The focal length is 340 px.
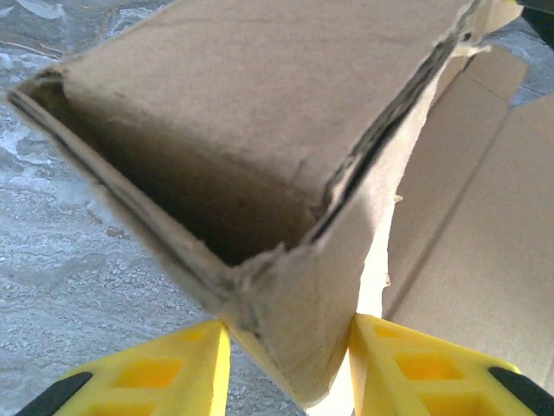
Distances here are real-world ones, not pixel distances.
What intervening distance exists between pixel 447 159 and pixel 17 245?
0.901ft

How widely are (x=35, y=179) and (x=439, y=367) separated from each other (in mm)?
202

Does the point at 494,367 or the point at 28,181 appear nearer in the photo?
the point at 494,367

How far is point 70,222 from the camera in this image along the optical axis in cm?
17.6

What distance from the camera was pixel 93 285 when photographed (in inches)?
6.63

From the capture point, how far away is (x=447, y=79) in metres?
0.279

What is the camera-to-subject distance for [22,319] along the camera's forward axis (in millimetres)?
157

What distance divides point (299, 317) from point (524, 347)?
227mm

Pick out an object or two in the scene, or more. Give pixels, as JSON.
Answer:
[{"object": "box", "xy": [260, 147]}]

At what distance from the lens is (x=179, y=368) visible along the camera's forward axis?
6.6cm

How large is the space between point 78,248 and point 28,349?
1.95 inches

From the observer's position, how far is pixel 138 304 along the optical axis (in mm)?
170

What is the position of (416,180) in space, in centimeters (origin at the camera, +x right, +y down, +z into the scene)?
(9.5, -2.0, 23.8)

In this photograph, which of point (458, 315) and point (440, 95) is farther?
point (440, 95)

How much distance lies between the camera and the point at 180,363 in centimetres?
6.7

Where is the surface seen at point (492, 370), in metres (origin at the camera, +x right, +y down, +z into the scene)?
(0.039, 0.030, 0.061)

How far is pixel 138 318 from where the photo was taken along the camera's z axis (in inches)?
6.64

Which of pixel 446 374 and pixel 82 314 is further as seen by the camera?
pixel 82 314
